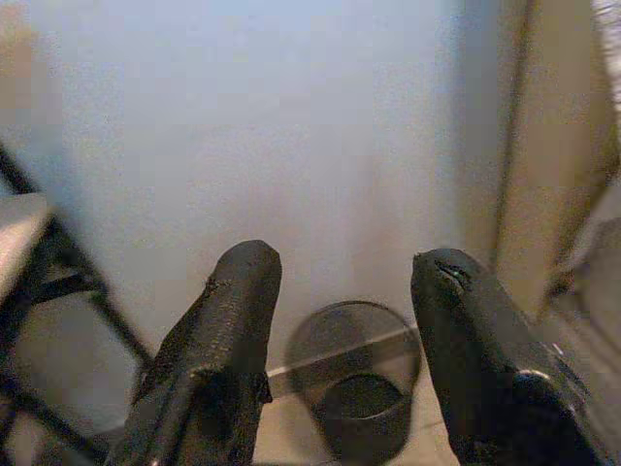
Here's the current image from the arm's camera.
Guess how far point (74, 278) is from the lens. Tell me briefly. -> The camera is 55.0 cm from point (74, 278).
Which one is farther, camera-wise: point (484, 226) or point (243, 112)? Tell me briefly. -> My answer is point (484, 226).
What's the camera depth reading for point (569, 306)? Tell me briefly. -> 67.6 cm from the camera.
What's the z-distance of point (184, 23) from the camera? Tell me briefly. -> 45.4 cm from the camera.
